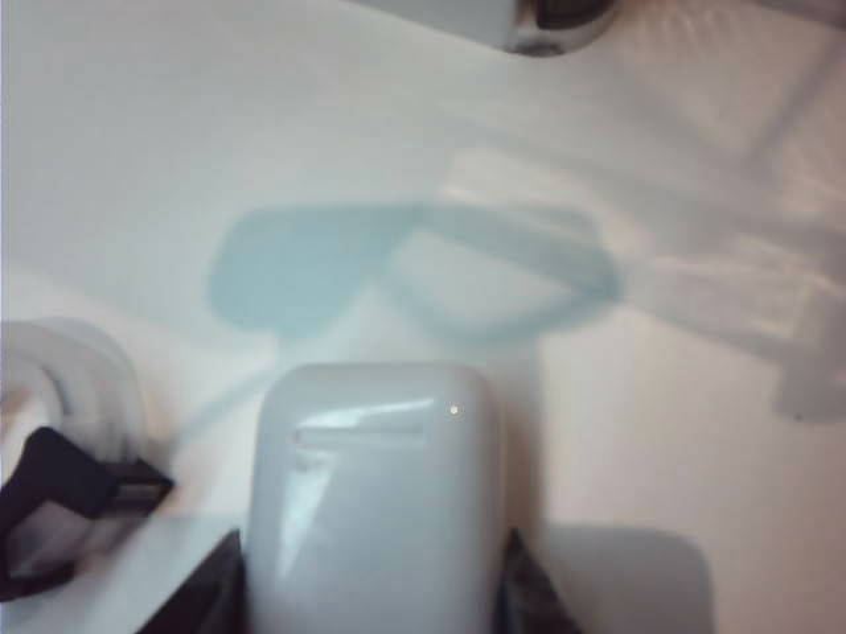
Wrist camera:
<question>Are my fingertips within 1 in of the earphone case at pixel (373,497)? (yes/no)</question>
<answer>Yes</answer>
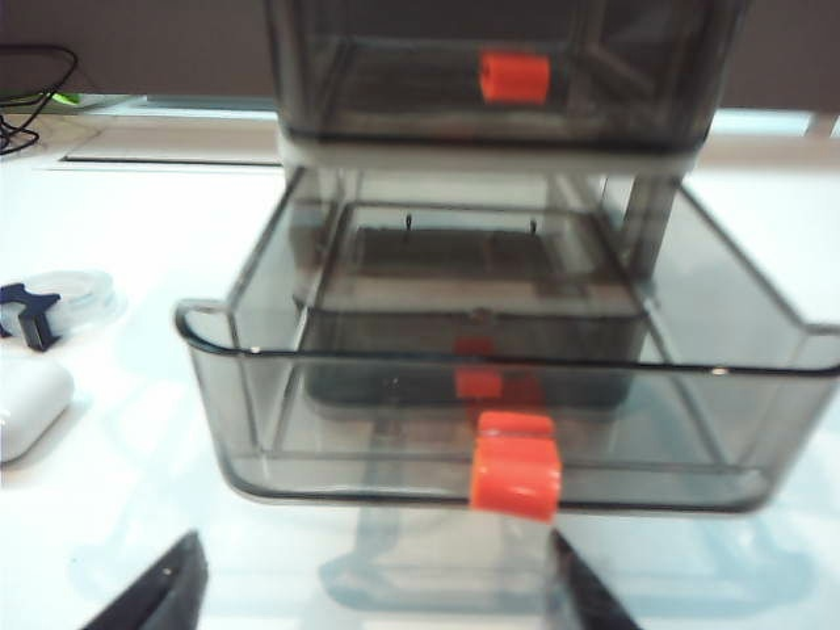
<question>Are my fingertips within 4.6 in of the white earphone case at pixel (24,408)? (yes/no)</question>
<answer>No</answer>
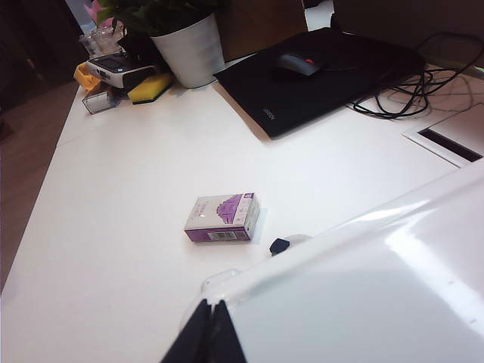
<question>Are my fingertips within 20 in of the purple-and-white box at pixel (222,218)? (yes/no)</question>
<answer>Yes</answer>
